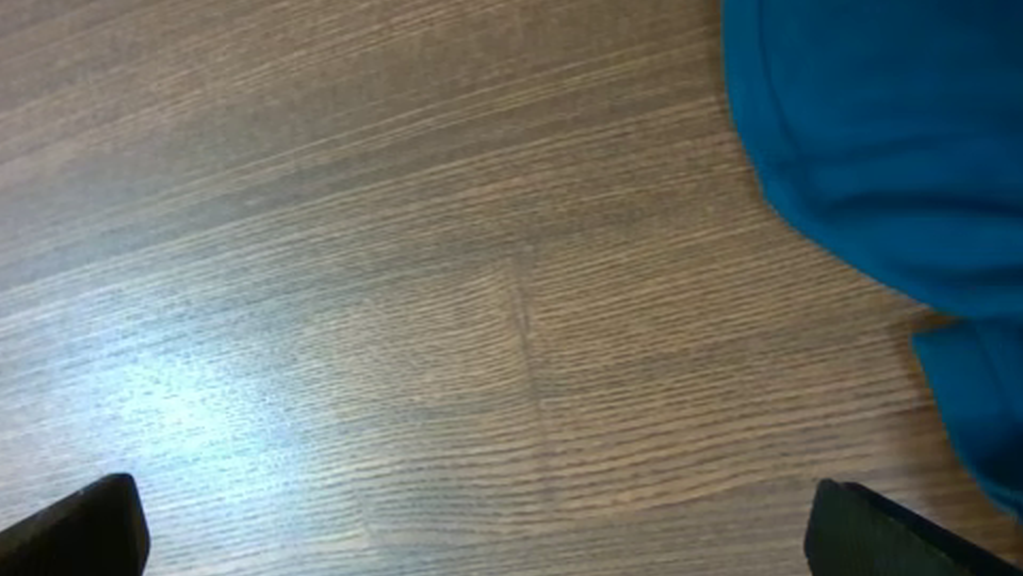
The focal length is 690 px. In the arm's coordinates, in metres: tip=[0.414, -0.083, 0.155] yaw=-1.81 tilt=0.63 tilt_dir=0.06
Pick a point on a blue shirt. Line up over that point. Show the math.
Blue shirt: pixel (951, 7)
Where the gripper would land: (589, 425)
Gap right in the picture: about 0.125 m
Gap up in the picture: about 0.140 m
Picture right, in the arm's axes = (cos(yaw), sin(yaw)) = (cos(-1.81), sin(-1.81)) = (-0.237, -0.972)
Picture up, in the arm's axes = (-sin(yaw), cos(yaw)) = (0.972, -0.237)
Move = gap right * picture right + gap up * picture up = 0.125 * (-0.237, -0.972) + 0.140 * (0.972, -0.237) = (0.106, -0.155) m
New position = tip + move = (0.414, -0.083) + (0.106, -0.155) = (0.520, -0.238) m
Length of the move = sqrt(0.106^2 + (-0.155)^2) = 0.188 m
Lined up to begin with (within 0.02 m)? 0.188 >= 0.02, so no
